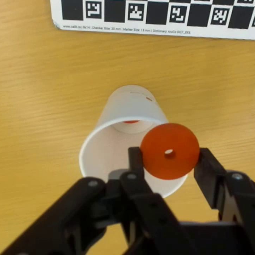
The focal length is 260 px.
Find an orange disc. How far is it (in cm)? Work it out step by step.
Location: (170, 136)
Edge pixels: (165, 123), (176, 179)
Size in pixels = √((176 − 165)² + (179 − 123)²) = 57 px
Real size ≈ 3.6 cm
Depth = focal length × real size / size in pixels = 260 × 3.6 / 57 = 16.4 cm
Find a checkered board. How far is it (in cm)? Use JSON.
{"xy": [184, 30], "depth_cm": 25.4}
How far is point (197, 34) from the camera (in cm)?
25.6
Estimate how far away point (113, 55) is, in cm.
27.2
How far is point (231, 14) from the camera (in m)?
0.246
